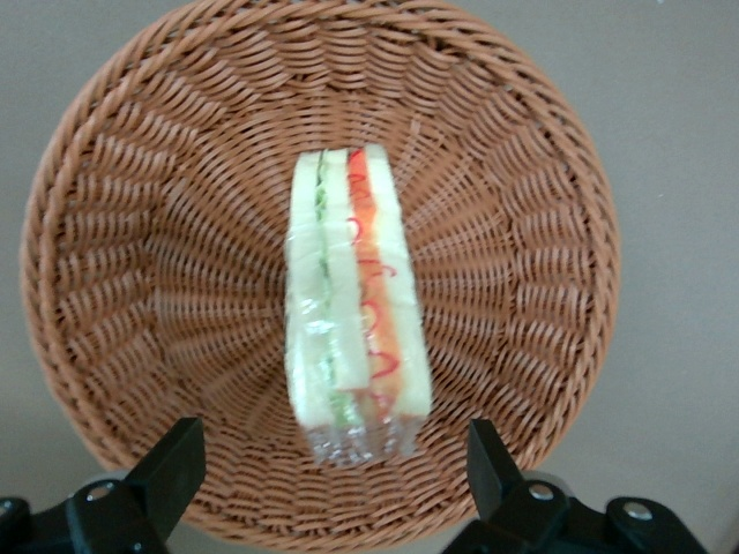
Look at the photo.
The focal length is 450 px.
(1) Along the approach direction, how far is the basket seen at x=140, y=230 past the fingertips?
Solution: The approach-axis offset between the TCP and the basket is 0.100 metres.
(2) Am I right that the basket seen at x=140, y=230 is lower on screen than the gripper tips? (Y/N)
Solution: N.
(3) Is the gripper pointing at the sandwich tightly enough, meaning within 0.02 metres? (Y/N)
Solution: N
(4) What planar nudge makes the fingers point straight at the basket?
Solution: The lateral and vertical move bringing the gripper in line with the basket is 0.118 metres left and 0.067 metres up.
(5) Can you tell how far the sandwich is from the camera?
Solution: The camera sees the sandwich at a depth of 0.173 metres.
